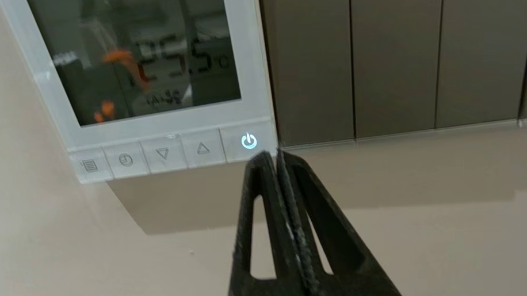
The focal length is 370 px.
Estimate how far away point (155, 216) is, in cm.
17.7
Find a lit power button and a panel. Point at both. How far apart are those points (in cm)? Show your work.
Lit power button: at (248, 141), depth: about 13.6 cm
Panel: at (254, 79), depth: about 12.5 cm
Difference in the image plane: about 2.0 cm
Depth difference = 13.6 - 12.5 = 1.1 cm
Total distance = sqrt(difference in the image plane^2 + depth difference^2) = sqrt(2.0^2 + 1.1^2) = 2.3 cm
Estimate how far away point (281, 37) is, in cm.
12.1
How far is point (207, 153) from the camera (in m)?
0.139
